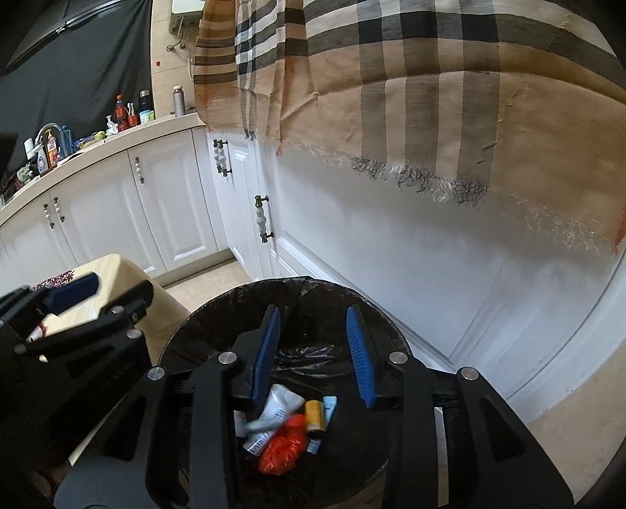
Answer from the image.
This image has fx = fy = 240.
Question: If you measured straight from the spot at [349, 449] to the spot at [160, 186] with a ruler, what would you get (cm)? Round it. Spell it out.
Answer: One hundred seven centimetres

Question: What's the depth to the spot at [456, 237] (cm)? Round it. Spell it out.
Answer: Nineteen centimetres

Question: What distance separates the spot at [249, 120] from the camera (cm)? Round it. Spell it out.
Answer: Thirty-one centimetres

